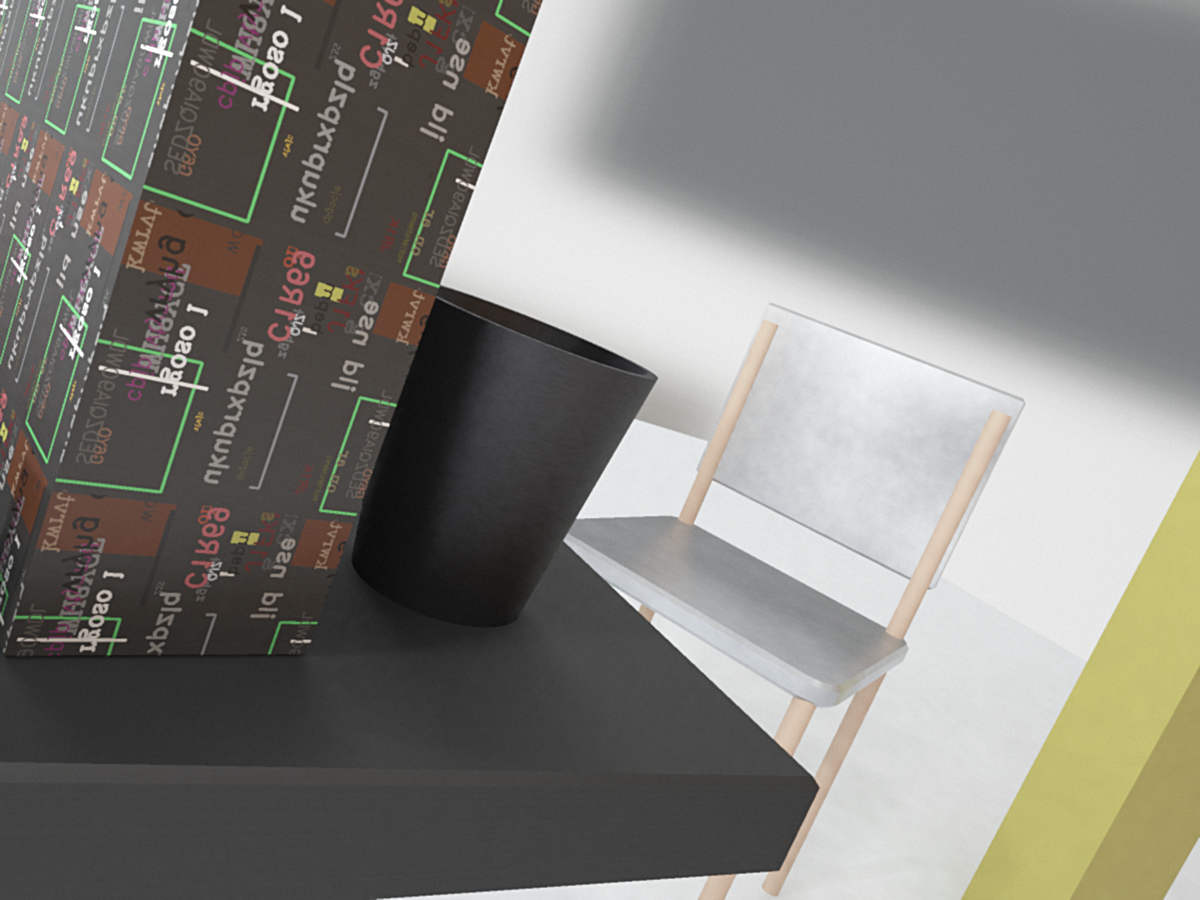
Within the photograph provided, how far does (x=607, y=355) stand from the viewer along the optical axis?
278mm

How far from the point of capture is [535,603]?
0.28 m

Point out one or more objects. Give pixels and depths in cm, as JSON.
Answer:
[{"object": "cup", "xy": [489, 459], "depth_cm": 22.6}]

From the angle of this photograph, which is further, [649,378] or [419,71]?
[649,378]

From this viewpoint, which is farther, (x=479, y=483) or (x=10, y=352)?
(x=479, y=483)

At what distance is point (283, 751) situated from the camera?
16.3 centimetres

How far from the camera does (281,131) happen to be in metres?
0.15

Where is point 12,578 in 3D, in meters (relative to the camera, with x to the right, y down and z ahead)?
(-0.103, 0.022, 0.161)

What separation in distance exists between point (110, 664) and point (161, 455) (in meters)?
0.04

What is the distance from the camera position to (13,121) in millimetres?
219

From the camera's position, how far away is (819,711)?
7.505 feet

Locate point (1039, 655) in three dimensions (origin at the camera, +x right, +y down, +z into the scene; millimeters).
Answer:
(1898, 888, 3966)

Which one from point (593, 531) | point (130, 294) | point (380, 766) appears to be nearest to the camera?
point (130, 294)

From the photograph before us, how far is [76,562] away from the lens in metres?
0.16

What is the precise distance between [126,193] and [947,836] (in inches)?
82.16

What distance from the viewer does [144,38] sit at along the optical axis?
0.507 feet

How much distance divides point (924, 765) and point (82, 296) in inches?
93.33

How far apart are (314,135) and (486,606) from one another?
0.430 ft
